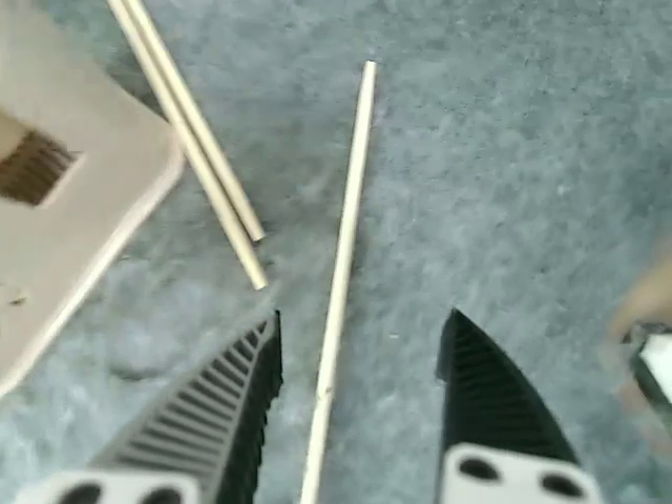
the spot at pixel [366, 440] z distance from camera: 7.4 inches
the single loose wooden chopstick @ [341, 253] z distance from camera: 7.7 inches
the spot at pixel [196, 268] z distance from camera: 8.0 inches
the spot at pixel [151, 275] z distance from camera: 8.1 inches
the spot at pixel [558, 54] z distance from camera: 7.7 inches
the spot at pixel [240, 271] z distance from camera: 7.9 inches
